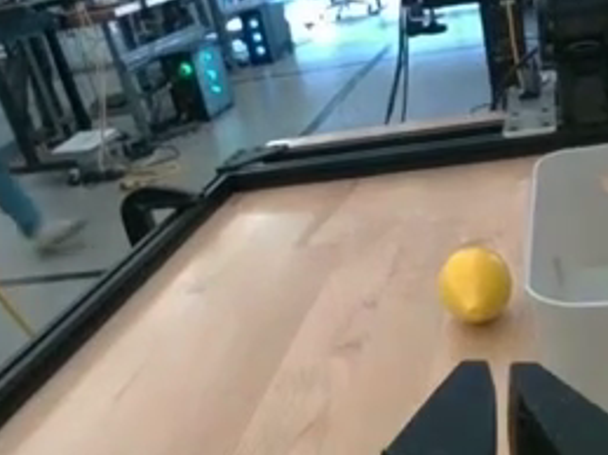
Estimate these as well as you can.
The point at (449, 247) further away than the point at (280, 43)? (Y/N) N
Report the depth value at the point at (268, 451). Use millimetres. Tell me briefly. Roughly 384 mm.
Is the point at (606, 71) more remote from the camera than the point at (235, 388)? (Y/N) Y
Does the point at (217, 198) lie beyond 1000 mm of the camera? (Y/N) N
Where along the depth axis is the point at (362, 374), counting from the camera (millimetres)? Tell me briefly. It's roughly 428 mm from the lens.
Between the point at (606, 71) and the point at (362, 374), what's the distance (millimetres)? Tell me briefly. ~406 mm
